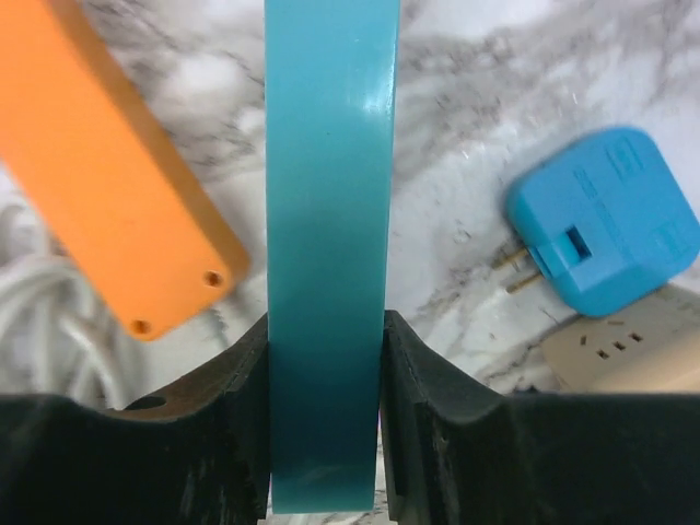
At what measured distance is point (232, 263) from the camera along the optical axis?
16.8 centimetres

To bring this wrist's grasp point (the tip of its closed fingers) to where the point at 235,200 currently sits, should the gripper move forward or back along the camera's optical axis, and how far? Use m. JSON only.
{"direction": "forward", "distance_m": 0.038}

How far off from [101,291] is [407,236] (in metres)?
0.12

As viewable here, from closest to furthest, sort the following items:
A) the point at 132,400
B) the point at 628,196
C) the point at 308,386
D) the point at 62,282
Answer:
1. the point at 308,386
2. the point at 628,196
3. the point at 62,282
4. the point at 132,400

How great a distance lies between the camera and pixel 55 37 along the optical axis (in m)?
0.15

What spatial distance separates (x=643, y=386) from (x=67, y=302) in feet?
0.76

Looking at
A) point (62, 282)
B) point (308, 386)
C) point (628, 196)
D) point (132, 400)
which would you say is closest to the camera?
point (308, 386)

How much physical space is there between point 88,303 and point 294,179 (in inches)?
5.81

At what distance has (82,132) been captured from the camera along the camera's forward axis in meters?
0.15

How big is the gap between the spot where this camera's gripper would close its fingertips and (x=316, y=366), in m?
0.03

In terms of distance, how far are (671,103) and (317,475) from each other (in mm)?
192

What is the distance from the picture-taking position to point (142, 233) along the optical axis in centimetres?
16.0

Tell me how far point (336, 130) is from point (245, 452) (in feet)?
0.24

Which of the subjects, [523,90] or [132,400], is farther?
[132,400]

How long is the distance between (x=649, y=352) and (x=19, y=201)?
0.862 ft

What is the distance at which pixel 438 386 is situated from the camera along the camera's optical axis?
0.08 metres

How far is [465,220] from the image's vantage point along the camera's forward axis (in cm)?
18.3

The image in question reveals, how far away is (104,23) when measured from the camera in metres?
0.18

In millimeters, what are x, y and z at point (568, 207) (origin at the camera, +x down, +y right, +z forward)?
(-22, 82, 163)

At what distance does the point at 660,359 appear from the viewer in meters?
0.14

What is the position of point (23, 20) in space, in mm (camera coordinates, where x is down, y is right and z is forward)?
(-85, -115, 148)

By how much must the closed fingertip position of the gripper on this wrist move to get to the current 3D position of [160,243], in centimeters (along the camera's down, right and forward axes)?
(-2.8, -6.7, 1.2)

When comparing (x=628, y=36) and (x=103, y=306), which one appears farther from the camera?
(x=103, y=306)

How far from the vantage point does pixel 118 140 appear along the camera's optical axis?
0.15m

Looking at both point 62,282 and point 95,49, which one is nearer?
point 95,49

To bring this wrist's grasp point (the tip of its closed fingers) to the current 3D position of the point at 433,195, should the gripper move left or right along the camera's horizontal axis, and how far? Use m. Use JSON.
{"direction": "right", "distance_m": 0.040}

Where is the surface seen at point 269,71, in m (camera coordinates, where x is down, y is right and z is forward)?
(-0.045, -0.019, 0.098)
